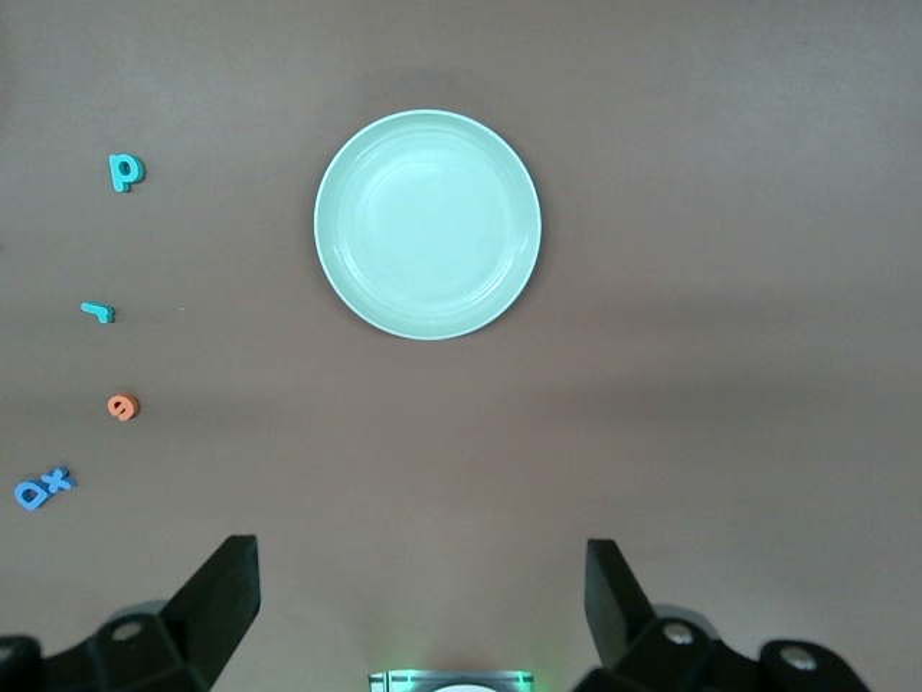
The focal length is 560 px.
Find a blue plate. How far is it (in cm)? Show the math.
Location: (427, 212)
Edge pixels: (427, 110), (427, 339)
Apparent span = 339 - 110 = 229 px
True span ~ 19.9 cm
Depth = focal length * true span / apparent span = 560 * 19.9 / 229 = 48.7 cm
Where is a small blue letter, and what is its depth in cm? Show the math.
Location: (126, 169)
Edge pixels: (125, 154), (129, 189)
Apparent span = sqrt((129 - 125)**2 + (189 - 154)**2) = 35 px
True span ~ 2.9 cm
Depth = focal length * true span / apparent span = 560 * 2.9 / 35 = 46.4 cm
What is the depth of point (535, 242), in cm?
49.4
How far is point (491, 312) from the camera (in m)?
0.512
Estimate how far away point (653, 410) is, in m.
0.563
